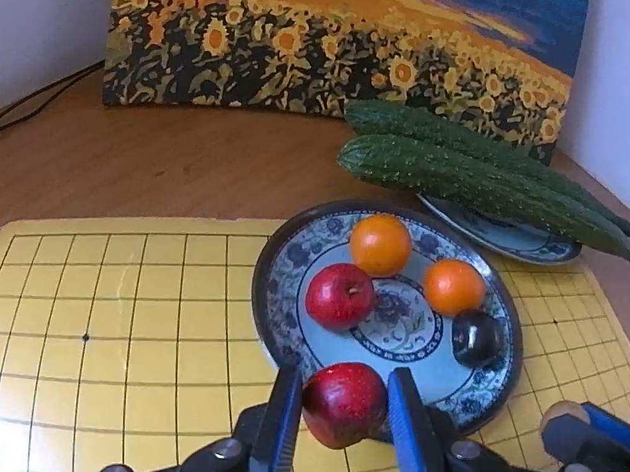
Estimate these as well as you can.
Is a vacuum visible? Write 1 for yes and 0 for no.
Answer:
0
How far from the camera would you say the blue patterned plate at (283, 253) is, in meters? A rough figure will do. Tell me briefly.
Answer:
The camera sees the blue patterned plate at (283, 253) at a depth of 0.20 m.
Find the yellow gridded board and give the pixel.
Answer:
(110, 326)
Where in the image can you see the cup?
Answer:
I can't see the cup here.
